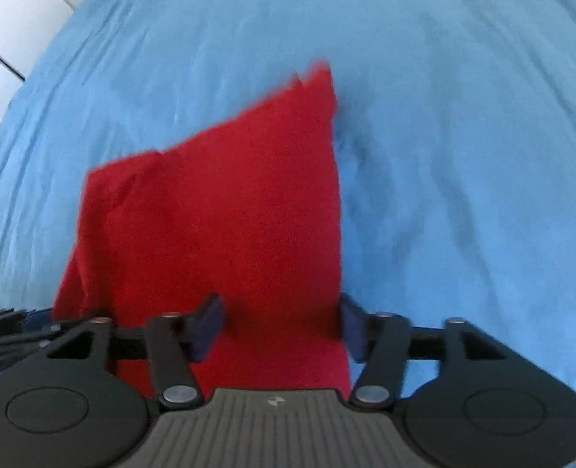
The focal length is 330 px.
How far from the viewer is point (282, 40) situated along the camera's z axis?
0.281m

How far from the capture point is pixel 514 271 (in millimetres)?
153

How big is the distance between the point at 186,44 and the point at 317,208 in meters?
0.341

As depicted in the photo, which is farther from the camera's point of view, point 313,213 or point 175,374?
point 313,213

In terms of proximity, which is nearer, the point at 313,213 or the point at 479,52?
the point at 313,213

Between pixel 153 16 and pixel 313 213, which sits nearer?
pixel 313 213

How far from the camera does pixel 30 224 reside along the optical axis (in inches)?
13.64

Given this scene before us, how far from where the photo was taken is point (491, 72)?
19.1cm

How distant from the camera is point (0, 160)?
0.494 m

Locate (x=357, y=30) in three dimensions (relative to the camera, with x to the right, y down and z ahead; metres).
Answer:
(0.065, -0.184, 0.249)

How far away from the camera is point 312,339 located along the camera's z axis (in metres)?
0.137

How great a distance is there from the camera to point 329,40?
0.258 meters

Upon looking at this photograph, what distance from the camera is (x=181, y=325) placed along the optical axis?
9.3cm

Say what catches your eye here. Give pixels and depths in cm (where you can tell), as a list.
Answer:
- blue cover (468, 128): 18.5 cm
- red garment (227, 216)

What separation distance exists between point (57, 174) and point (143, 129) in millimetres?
174

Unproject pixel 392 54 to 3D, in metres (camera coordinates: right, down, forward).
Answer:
(0.087, -0.145, 0.227)

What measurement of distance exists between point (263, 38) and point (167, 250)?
0.250m

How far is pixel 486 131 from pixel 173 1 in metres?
0.572
